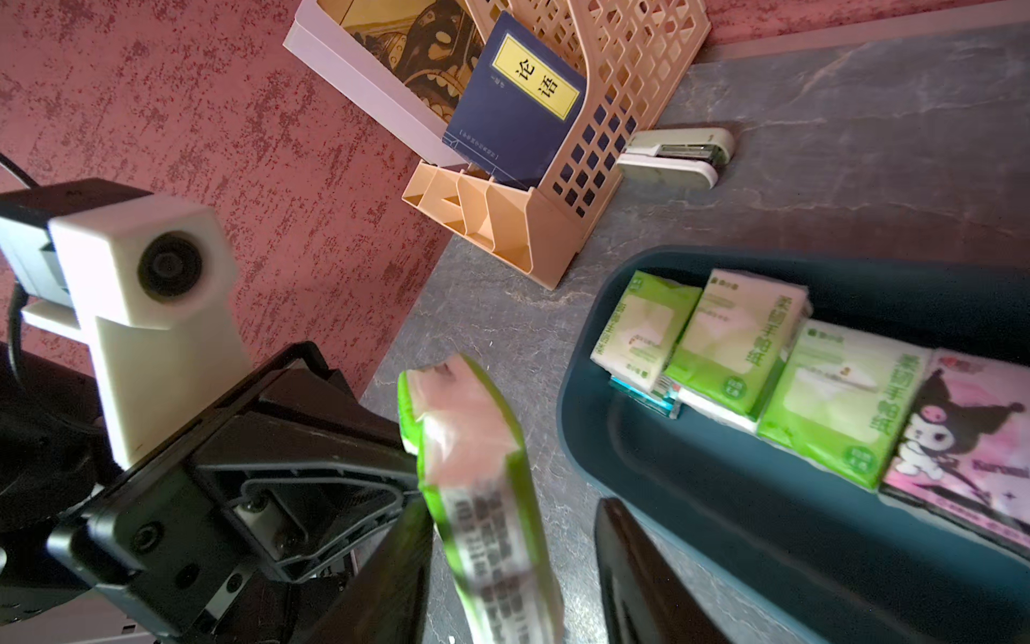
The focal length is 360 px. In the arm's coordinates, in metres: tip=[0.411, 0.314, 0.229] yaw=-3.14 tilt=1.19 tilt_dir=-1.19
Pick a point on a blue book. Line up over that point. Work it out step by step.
Blue book: at (518, 106)
Spot straight below the gripper: (701, 546)
Gap right in the picture: about -0.065 m
Gap up in the picture: about 0.377 m
Picture right, in the arm's axes = (cos(yaw), sin(yaw)) = (cos(-3.14), sin(-3.14)) = (-1.000, -0.002)
Picture up, in the arm's axes = (-sin(yaw), cos(yaw)) = (0.002, -1.000)
Move = gap right * picture right + gap up * picture up = -0.065 * (-1.000, -0.002) + 0.377 * (0.002, -1.000) = (0.066, -0.377) m
Target = tip + move = (0.411, 0.314) + (0.066, -0.377) = (0.477, -0.063) m
Distance to move = sqrt(0.066^2 + (-0.377)^2) = 0.383 m
Lined up before the move (within 0.02 m)? 0.383 >= 0.02, so no
